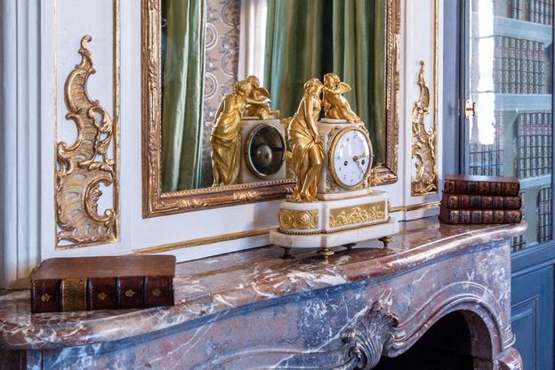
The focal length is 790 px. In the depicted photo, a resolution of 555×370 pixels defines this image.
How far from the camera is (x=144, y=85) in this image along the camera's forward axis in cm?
178

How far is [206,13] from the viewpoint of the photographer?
75.1 inches

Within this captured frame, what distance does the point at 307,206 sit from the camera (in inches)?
76.8

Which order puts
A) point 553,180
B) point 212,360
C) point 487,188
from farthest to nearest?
point 553,180 → point 487,188 → point 212,360

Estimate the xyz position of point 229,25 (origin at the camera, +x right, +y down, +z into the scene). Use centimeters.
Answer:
(-12, -39, 195)

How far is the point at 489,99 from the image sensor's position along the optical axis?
3.05m

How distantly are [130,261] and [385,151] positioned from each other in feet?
3.76

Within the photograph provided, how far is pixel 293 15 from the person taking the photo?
2135mm

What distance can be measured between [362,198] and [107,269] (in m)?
0.80

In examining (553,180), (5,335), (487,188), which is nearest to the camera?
(5,335)

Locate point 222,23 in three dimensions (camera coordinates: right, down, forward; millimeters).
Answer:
(-134, -396, 1938)

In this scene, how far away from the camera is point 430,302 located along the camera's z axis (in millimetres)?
2238

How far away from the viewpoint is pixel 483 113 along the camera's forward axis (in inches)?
119

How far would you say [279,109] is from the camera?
2.12 metres

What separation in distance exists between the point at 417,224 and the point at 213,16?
100 centimetres

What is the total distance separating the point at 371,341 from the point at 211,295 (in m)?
0.59

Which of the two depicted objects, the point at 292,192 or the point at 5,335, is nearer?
the point at 5,335

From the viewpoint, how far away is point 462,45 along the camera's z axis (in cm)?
287

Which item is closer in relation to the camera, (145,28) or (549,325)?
(145,28)

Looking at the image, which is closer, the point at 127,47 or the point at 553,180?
the point at 127,47

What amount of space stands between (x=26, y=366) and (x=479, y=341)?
1.62 metres

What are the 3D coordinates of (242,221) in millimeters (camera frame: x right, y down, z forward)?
(-91, 95, 2037)

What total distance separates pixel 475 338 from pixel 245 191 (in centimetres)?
102
